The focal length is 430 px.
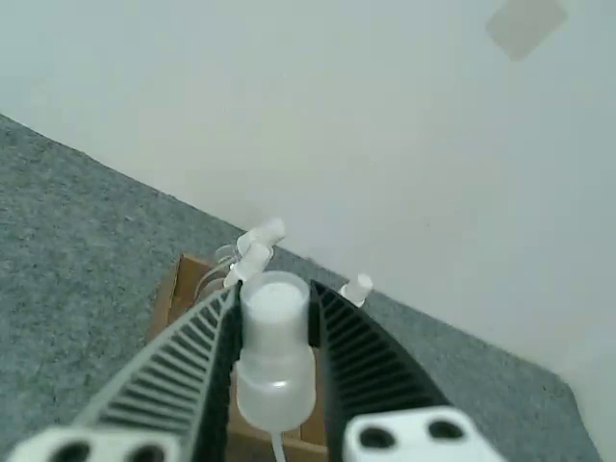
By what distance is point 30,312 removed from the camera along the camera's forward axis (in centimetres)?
31.4

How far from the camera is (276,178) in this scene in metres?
0.530

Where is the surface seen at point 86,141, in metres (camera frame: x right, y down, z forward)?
(-0.254, -0.106, 0.499)

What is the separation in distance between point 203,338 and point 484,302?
2.046ft

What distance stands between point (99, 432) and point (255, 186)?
0.473 metres

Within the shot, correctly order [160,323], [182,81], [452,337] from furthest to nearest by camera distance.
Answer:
[452,337]
[182,81]
[160,323]

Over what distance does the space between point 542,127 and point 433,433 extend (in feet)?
1.680

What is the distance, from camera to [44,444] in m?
0.070

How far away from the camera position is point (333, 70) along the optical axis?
0.466 m

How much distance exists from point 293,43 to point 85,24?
20.7cm

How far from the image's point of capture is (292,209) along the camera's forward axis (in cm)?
55.6

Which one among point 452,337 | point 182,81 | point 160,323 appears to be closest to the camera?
point 160,323

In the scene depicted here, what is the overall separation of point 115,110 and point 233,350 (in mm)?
450

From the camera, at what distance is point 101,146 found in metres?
0.505

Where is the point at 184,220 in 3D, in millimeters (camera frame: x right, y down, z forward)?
(-133, -14, 469)

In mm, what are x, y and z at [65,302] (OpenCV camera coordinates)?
(-184, 52, 333)

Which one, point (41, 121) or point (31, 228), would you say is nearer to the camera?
point (31, 228)

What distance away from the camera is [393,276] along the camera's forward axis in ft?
2.025

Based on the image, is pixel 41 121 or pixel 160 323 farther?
pixel 41 121

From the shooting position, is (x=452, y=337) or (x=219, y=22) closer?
(x=219, y=22)

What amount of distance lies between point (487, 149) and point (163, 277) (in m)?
0.390

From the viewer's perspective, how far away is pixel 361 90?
47.8cm

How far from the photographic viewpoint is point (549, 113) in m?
0.486
